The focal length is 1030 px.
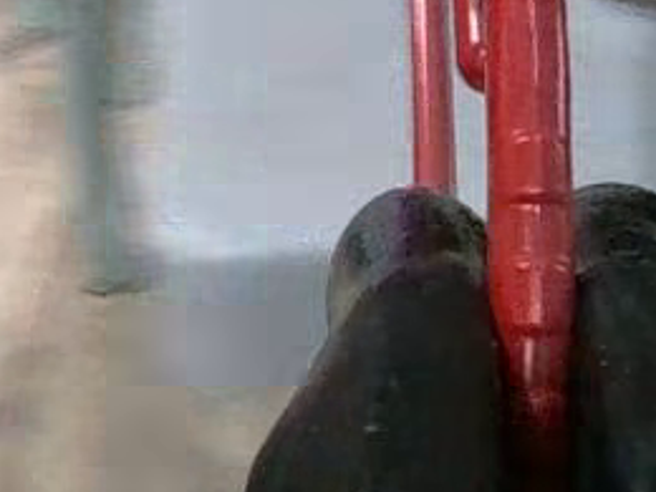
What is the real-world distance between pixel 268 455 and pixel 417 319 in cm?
1.3

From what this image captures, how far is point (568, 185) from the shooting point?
77mm

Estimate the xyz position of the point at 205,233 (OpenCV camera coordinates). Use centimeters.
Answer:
(-2.5, -0.3, 21.8)

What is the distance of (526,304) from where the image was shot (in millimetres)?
72

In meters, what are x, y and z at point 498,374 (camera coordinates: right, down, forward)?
(0.012, 0.009, 0.069)

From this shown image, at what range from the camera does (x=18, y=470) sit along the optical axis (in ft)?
3.55

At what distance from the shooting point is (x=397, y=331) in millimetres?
68

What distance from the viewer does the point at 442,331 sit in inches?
2.68

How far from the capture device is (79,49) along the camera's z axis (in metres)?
1.07

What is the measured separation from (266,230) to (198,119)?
0.05 meters

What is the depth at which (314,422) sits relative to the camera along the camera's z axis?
0.07 meters

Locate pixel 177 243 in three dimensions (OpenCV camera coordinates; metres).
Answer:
(-0.031, -0.001, 0.217)

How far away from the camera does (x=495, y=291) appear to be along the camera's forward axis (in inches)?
2.91

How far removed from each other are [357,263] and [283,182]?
0.15m

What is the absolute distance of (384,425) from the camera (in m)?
0.06
